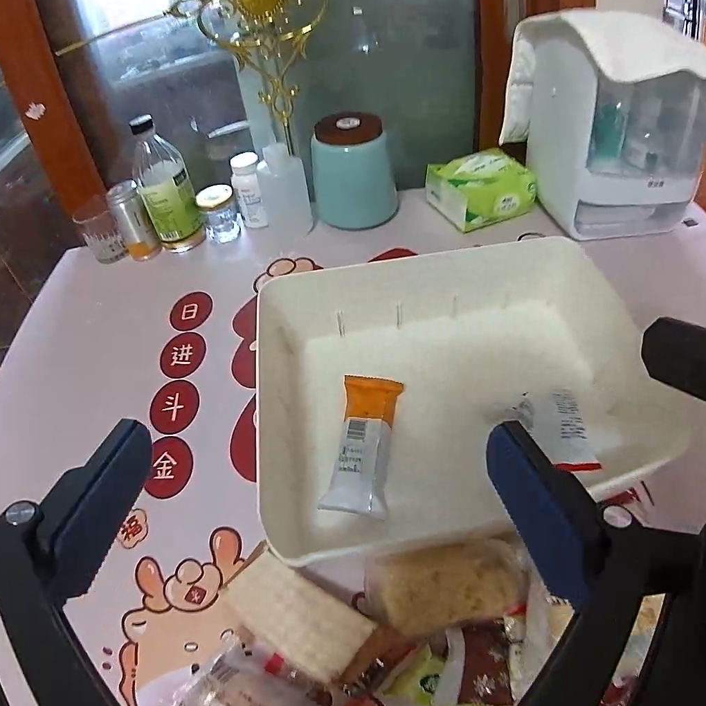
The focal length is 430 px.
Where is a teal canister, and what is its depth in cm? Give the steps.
Position in the image: (353, 176)
Endpoints: (313, 176), (391, 166)
Apparent size = √((391 − 313)² + (176 − 166)²) = 79 px
Real size ≈ 10.1 cm
Depth = focal length × real size ÷ apparent size = 430 × 10.1 ÷ 79 = 55.0 cm
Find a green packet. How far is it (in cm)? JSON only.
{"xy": [480, 189], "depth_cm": 49.7}
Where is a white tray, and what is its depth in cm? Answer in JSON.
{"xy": [499, 320], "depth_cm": 42.0}
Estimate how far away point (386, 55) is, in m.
0.51
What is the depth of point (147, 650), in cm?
23.8
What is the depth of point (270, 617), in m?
0.24
